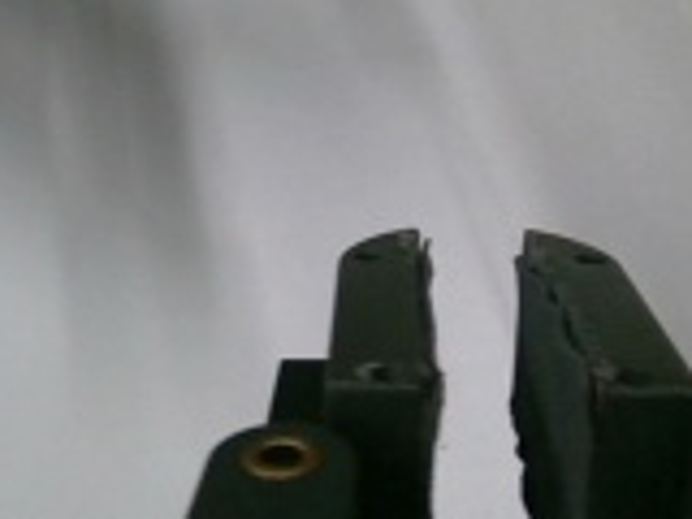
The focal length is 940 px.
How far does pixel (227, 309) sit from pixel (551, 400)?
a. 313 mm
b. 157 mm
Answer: b. 157 mm
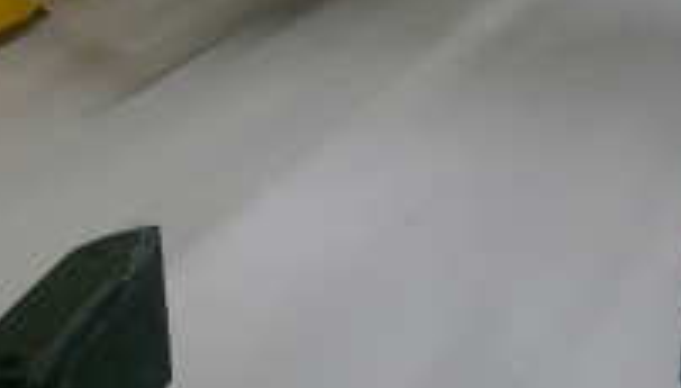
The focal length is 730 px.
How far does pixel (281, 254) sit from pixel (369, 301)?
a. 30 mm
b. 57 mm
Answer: a. 30 mm
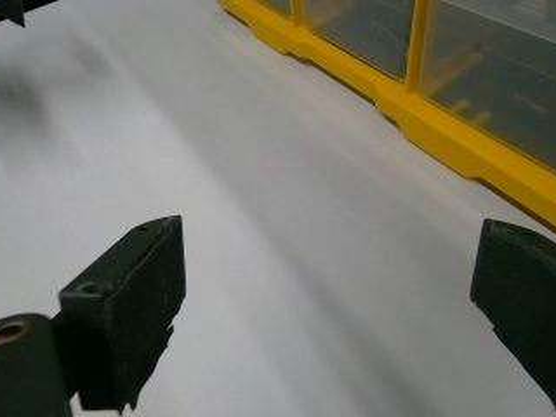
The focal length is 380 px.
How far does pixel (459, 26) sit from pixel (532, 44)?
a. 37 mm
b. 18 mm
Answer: a. 37 mm
